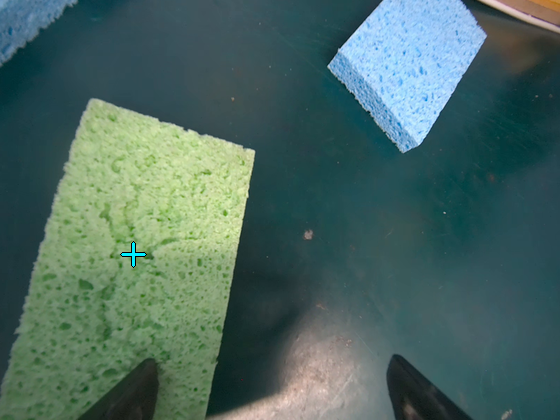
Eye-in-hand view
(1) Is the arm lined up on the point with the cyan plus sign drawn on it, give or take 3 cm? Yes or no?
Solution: No.
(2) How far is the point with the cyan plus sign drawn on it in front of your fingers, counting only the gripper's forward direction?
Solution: Approx. 1.5 cm.
